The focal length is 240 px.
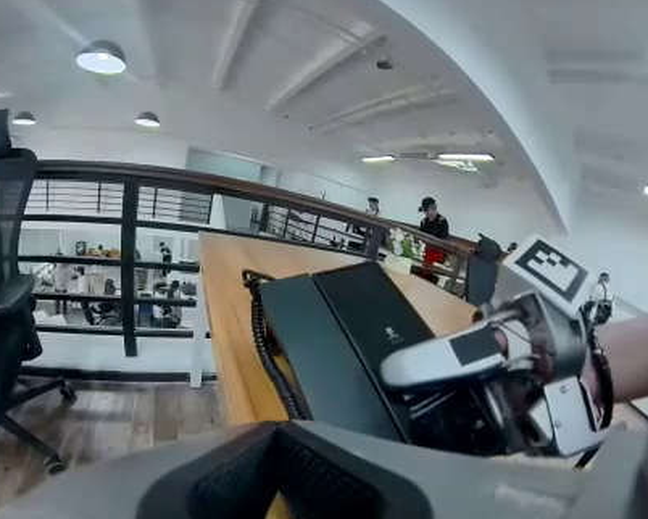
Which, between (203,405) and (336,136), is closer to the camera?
(203,405)

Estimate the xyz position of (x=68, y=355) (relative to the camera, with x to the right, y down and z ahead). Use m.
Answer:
(-1.166, 0.418, 0.680)

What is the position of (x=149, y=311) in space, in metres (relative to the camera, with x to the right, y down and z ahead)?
(-2.127, 0.607, 2.438)

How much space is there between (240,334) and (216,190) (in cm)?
82.9

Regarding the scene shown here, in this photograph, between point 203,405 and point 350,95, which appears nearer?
point 203,405

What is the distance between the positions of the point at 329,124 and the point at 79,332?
5961mm

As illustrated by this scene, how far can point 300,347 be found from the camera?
194 millimetres

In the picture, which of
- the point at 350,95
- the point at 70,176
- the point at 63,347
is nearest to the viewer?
the point at 70,176

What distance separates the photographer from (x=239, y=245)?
0.757 metres

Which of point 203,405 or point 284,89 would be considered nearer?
point 203,405

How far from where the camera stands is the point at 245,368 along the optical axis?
0.712 feet

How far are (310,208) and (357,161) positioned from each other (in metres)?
6.111

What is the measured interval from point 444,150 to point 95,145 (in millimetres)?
7310

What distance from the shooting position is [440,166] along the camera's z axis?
18.163ft

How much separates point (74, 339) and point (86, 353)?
13.7cm

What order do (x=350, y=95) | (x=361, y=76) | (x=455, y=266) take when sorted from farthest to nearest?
1. (x=350, y=95)
2. (x=361, y=76)
3. (x=455, y=266)

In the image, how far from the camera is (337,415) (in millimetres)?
153

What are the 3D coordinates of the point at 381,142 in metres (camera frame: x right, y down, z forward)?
(1.443, -2.823, 5.869)

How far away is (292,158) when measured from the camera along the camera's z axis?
5.886m

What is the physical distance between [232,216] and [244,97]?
2948 millimetres

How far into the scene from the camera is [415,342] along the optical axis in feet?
0.585

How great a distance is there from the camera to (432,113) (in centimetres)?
414.9

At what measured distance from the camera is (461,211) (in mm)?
5125
